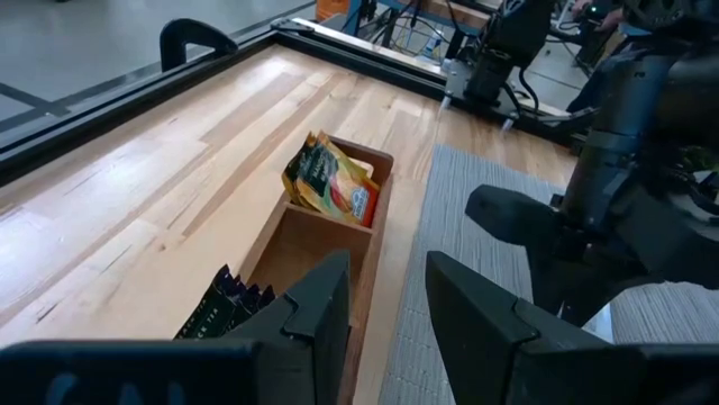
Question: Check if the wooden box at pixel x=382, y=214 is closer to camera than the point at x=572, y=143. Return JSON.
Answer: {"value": true}

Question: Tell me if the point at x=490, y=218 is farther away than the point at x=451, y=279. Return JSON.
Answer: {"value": true}

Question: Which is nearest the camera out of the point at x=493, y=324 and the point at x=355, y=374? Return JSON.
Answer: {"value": "point at x=493, y=324"}

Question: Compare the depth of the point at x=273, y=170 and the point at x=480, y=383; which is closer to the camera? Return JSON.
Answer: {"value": "point at x=480, y=383"}

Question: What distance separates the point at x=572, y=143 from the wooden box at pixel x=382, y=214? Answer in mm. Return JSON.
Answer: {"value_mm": 474}

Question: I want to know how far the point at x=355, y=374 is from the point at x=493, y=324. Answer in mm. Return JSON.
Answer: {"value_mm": 155}

